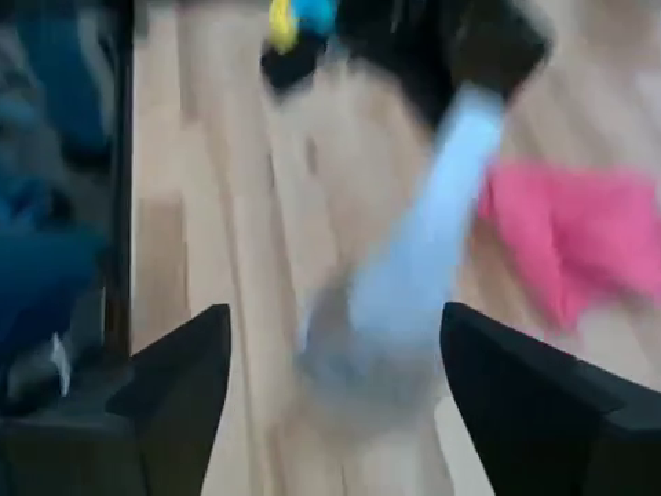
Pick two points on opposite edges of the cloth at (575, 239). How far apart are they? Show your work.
Actual span ≈ 13.7 cm
Opposite edges: (573, 326), (577, 171)
Span in pixels = √((577 - 573)² + (326 - 171)²) = 155 px
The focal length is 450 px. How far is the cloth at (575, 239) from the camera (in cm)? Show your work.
Depth = focal length × actual span / span in pixels = 450 × 13.7 / 155 = 39.8 cm
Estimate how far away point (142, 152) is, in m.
0.46
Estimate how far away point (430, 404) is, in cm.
34.0
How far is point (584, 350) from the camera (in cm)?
35.4
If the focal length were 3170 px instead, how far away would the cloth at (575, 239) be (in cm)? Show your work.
Depth = focal length × actual span / span in pixels = 3170 × 13.7 / 155 = 280.2 cm
